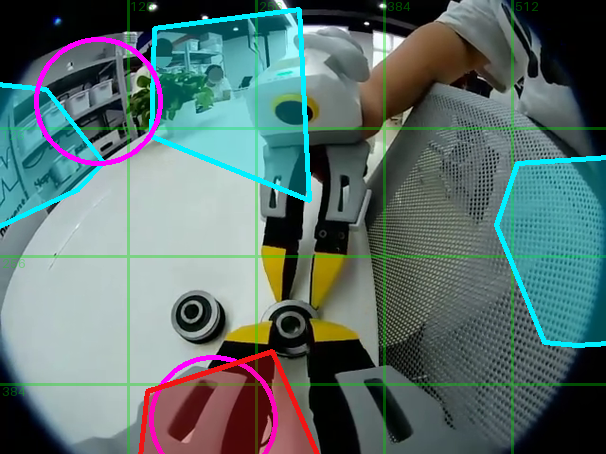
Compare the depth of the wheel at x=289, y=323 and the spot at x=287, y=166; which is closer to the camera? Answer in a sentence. Between the wheel at x=289, y=323 and the spot at x=287, y=166, the one closer to the camera is the wheel at x=289, y=323.
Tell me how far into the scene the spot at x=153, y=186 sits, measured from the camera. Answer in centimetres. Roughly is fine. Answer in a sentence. Along the camera's viewing axis, the spot at x=153, y=186 is 32cm out.
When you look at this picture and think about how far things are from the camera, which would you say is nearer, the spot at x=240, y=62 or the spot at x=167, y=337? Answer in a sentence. Checking the spot at x=240, y=62 against the spot at x=167, y=337, the one with less depth is the spot at x=167, y=337.
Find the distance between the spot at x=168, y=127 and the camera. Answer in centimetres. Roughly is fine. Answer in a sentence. The camera sees the spot at x=168, y=127 at a depth of 60cm.
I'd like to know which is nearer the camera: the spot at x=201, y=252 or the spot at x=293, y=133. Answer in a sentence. In the depth comparison of the spot at x=201, y=252 and the spot at x=293, y=133, the closer one is the spot at x=293, y=133.
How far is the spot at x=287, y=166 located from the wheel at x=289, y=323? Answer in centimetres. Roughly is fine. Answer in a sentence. Measured point to point, the spot at x=287, y=166 and the wheel at x=289, y=323 are 12cm apart.
